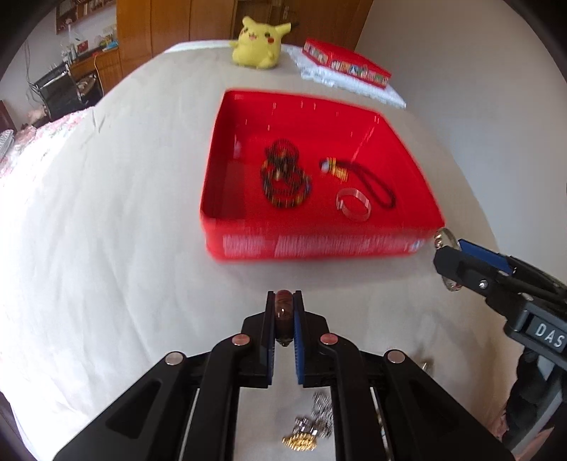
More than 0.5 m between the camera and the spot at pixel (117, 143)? no
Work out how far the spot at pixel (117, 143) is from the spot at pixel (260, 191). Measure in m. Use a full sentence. Going straight from the spot at pixel (117, 143) to the spot at pixel (260, 191) covers 0.263 m.
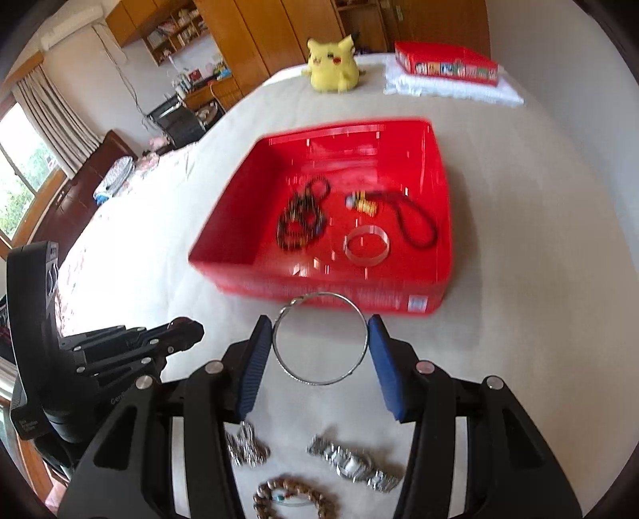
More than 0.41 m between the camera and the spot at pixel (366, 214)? no
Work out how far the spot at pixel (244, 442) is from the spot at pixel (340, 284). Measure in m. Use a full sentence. Going straight from the spot at pixel (244, 442) to the spot at pixel (340, 284) covers 0.179 m.
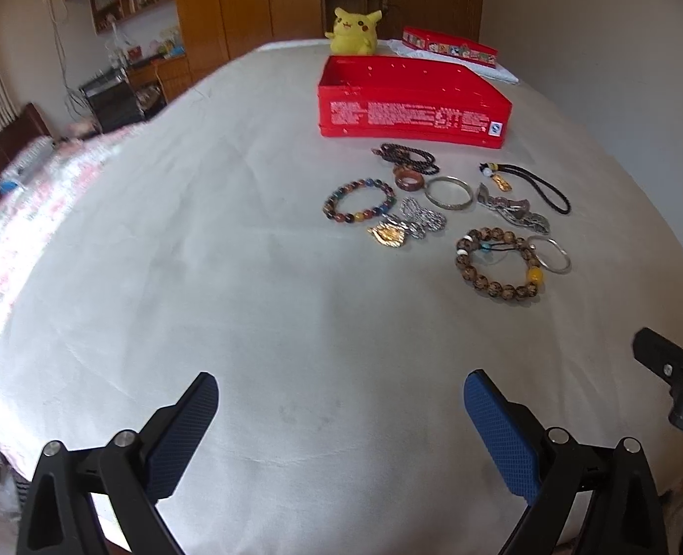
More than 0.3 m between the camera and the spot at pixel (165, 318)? no
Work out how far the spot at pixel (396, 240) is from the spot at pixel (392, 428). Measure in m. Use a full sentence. Going straight from the spot at pixel (396, 240) to the spot at pixel (392, 428) covers 0.138 m.
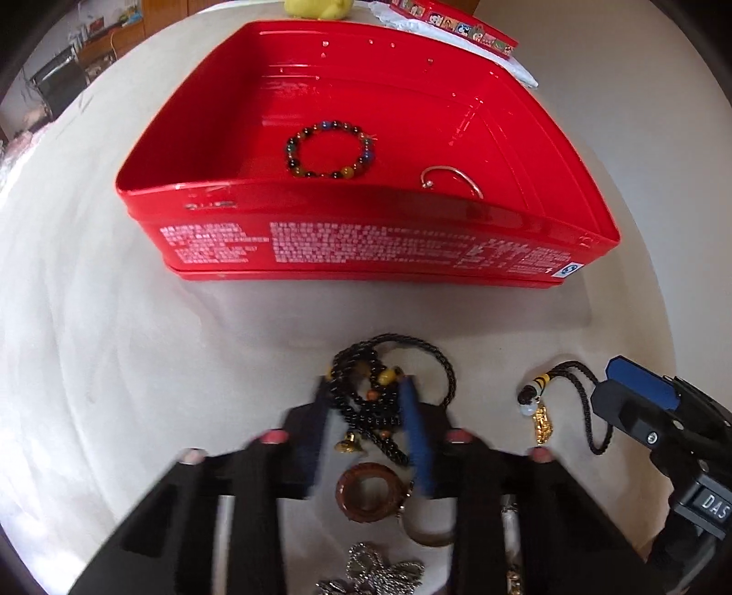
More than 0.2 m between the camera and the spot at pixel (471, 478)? no
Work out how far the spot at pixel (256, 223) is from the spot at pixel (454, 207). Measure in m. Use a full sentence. Going straight from the spot at pixel (256, 223) to the spot at pixel (454, 207) covers 0.067 m.
